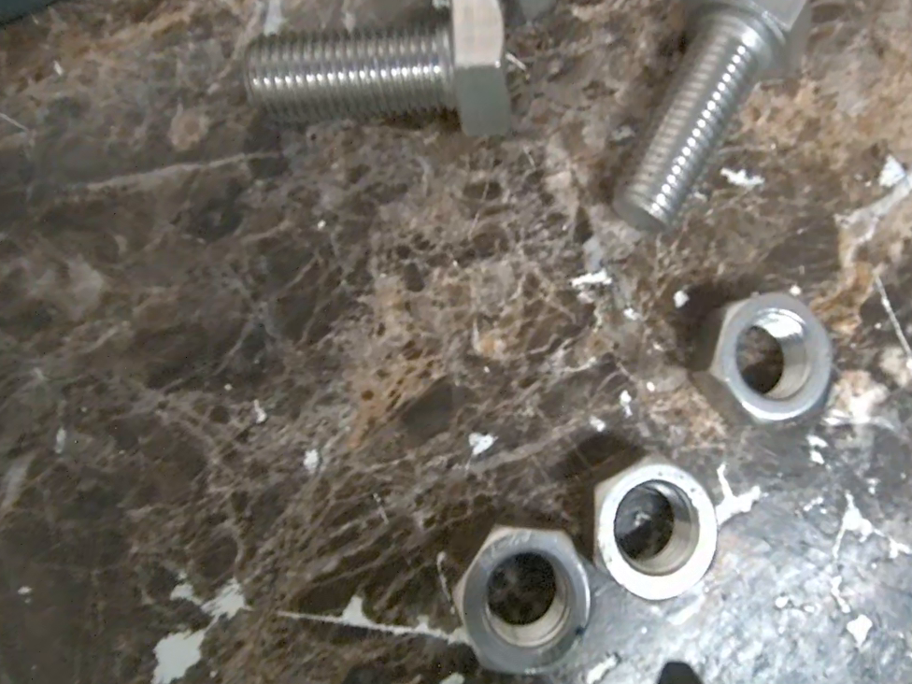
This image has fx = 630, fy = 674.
The camera depth at the silver nut at 778,313 is 12.6 cm.
The silver nut at 778,313 has a width of 2.6 cm.
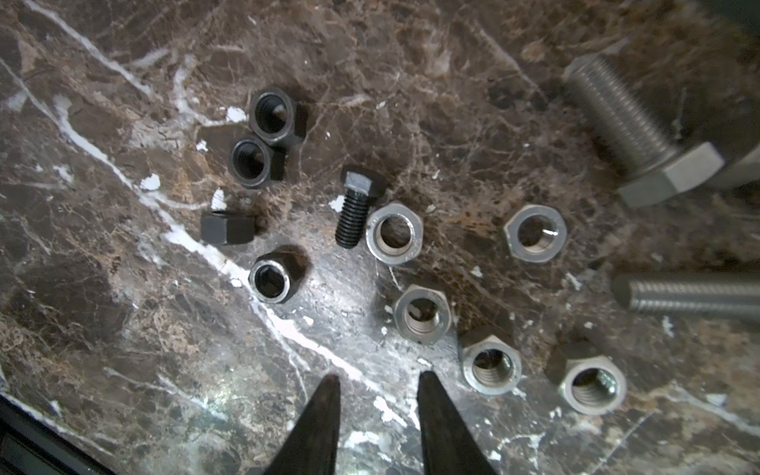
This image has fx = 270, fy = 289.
The camera depth at the black screw at 365,185 is 10.4 cm.
The black nut at 225,228 has a width of 1.2 cm.
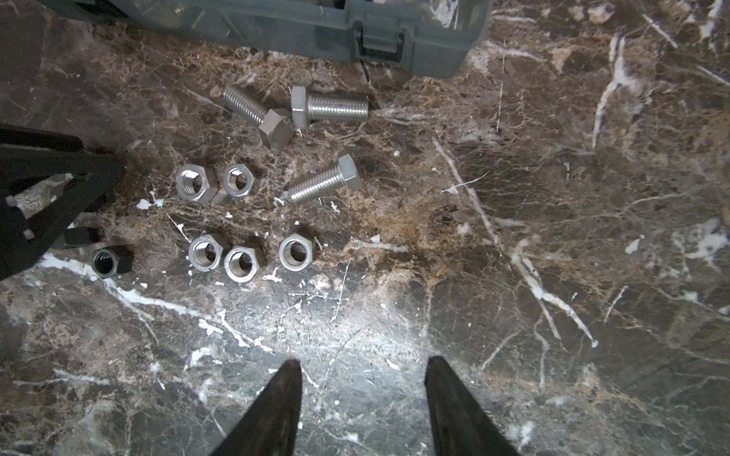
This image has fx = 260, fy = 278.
The camera depth at the black nut at 112,258 is 18.6 cm.
